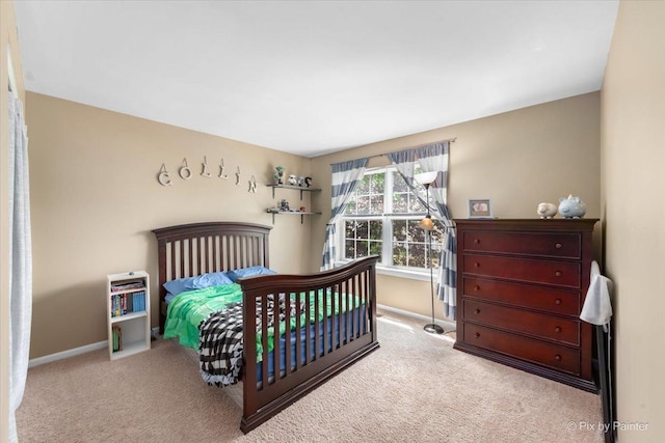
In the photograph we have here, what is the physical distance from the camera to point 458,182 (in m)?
3.17

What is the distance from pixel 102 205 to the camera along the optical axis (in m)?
2.77

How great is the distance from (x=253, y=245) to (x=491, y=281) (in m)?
3.03

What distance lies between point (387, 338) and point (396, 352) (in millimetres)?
293

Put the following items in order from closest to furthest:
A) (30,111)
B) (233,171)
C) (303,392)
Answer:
(303,392) → (30,111) → (233,171)

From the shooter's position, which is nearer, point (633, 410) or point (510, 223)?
point (633, 410)

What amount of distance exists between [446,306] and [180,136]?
12.5 feet

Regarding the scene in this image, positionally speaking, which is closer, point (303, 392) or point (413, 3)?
point (413, 3)

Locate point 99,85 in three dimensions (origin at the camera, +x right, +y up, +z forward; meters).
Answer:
(-1.99, 1.16, 2.29)

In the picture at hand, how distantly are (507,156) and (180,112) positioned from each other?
349 centimetres

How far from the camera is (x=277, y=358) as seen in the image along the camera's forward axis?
1.88 meters

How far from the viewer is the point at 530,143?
8.85ft

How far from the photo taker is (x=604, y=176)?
215 centimetres

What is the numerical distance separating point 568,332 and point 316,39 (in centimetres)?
288

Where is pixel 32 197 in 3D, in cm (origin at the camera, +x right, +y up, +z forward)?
(-270, 22, 242)

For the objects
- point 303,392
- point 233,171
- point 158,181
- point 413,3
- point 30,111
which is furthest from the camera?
point 233,171

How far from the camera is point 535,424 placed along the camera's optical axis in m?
1.73

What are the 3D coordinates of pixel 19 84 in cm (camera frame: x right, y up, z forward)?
(-229, 100, 196)

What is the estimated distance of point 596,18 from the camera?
150 cm

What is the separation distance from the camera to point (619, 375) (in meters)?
1.46

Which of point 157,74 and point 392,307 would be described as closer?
point 157,74

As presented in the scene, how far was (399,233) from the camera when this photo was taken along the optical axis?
3793 millimetres

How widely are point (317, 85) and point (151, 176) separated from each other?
221cm
